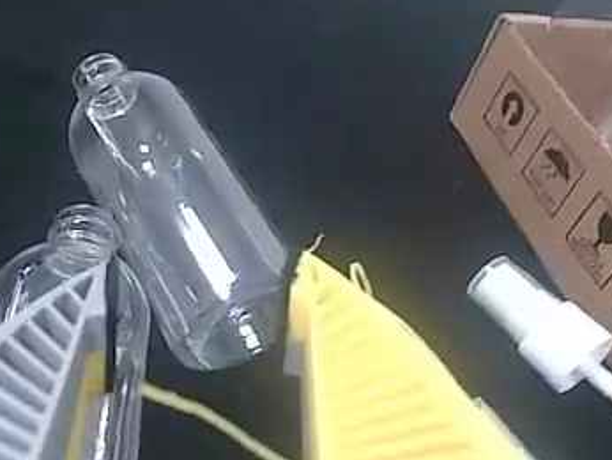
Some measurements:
### i need the depth for point 253,25
Answer in centimetres. Round it. Reply in plain English.
From the viewpoint of this photo, point 253,25 is 35 cm away.

### Which one is closer to the lens, point 236,46 or point 135,138, in this image? Reply in plain English.
Of point 236,46 and point 135,138, the shallower in depth is point 135,138.

### camera to point 404,232 distance pls
Answer in centimetres. Round it. Reply in plain English.
The distance between the lens and point 404,232 is 29 cm.

### camera to point 480,452 longer than camera to point 342,340? (Y/N)
N

### distance camera point 253,137
Answer in centimetres. Round it. Reply in plain English.
From the viewpoint of this photo, point 253,137 is 30 cm away.

